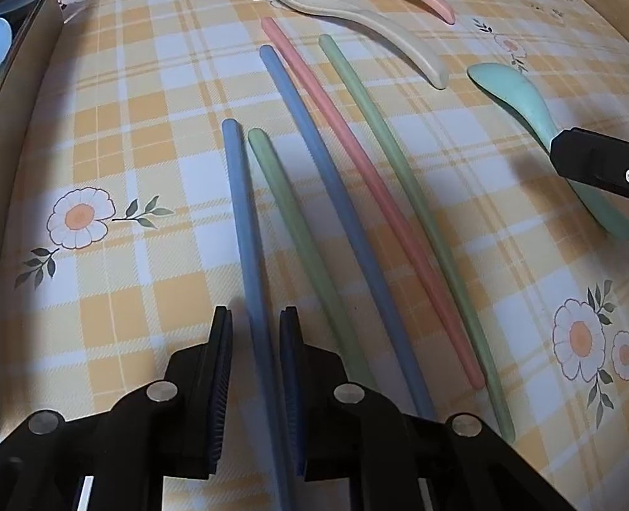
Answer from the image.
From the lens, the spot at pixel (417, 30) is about 0.23 meters away.
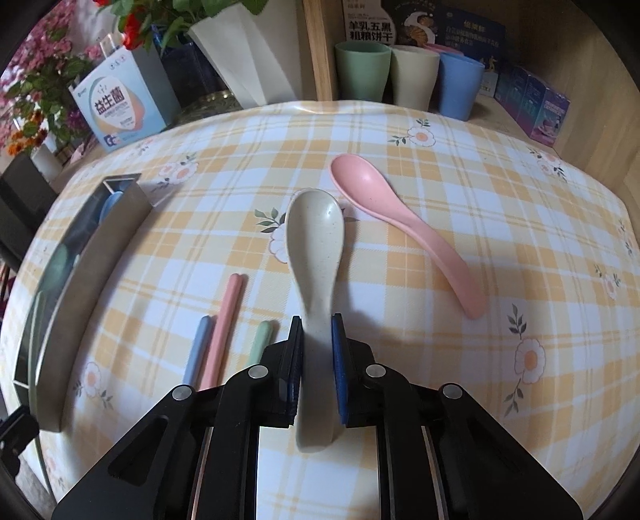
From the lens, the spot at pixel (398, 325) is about 0.13 meters away.
